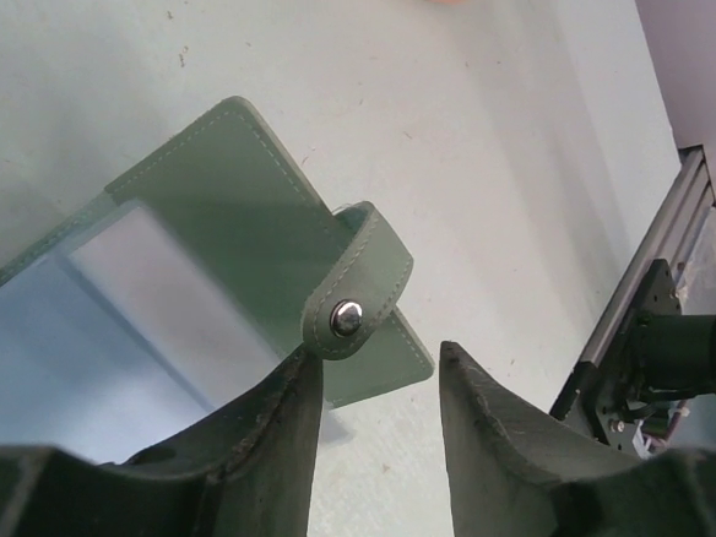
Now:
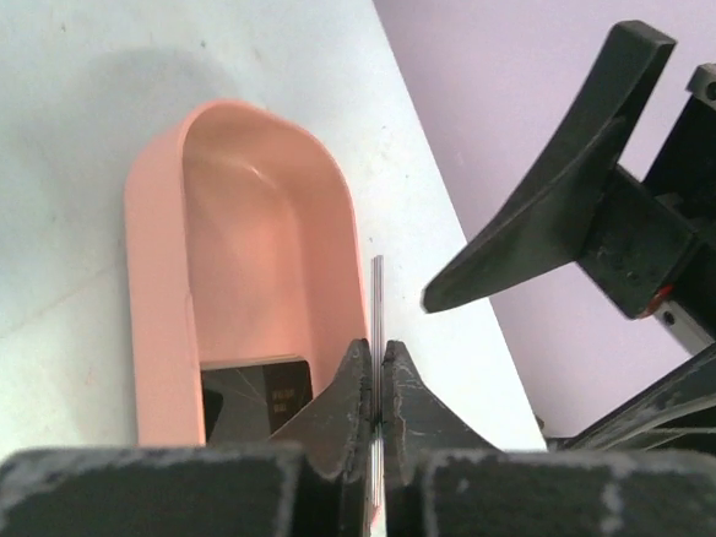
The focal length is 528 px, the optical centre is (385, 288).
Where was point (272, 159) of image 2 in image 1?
out of view
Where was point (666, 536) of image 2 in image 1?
on the gripper
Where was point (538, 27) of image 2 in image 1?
out of view
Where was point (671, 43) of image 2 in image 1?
moved
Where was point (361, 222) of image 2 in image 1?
out of view
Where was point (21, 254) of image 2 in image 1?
out of view
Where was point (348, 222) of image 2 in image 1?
out of view
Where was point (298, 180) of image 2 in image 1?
out of view
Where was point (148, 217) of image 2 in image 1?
out of view
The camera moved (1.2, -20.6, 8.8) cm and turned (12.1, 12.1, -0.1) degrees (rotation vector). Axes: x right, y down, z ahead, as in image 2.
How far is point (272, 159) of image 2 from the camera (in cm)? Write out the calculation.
Same point in image 1: out of view, so can't triangulate
Depth ≈ 25.3 cm
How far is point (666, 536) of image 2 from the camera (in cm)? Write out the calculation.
Same point in image 1: it moves with the camera, so can't triangulate
Depth ≈ 3.0 cm
